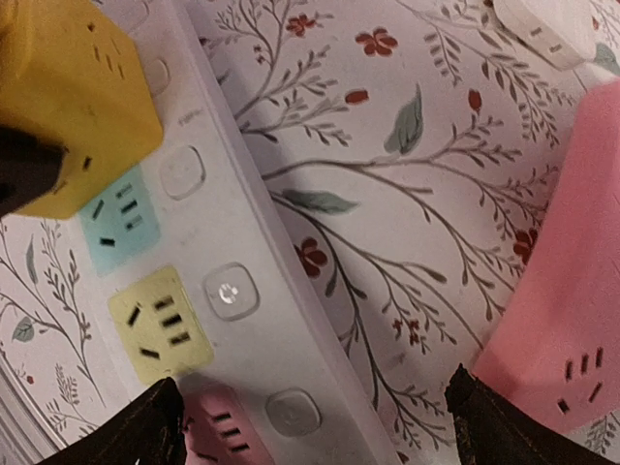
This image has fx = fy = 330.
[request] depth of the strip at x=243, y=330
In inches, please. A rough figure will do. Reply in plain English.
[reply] The strip at x=243, y=330 sits about 4 inches away.
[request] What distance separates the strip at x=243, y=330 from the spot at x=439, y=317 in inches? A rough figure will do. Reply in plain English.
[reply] Roughly 3 inches in a straight line.
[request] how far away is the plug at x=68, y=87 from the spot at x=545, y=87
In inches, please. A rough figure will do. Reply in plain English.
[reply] My estimate is 7 inches.
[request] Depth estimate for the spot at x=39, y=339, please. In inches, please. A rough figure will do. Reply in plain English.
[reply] Looks like 6 inches.
